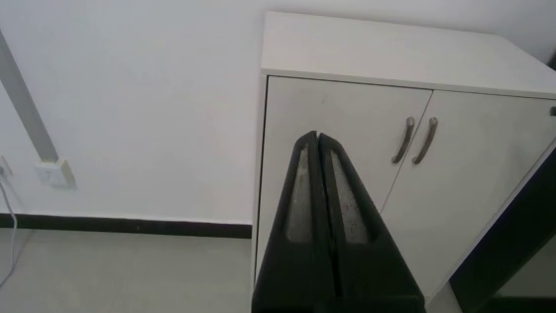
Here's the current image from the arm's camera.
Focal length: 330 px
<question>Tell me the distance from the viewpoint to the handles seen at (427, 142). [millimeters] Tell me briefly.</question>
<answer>About 591 millimeters from the camera.</answer>
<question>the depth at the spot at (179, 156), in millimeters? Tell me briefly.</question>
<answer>Roughly 1020 millimeters from the viewpoint.</answer>
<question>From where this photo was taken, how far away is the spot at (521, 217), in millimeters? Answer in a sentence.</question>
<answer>Its depth is about 874 millimeters.</answer>
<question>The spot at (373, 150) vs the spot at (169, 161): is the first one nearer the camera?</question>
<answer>Yes.</answer>
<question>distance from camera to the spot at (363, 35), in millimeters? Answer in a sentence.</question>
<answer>I'd say 666 millimeters.</answer>
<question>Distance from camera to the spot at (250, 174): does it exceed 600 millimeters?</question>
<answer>Yes.</answer>
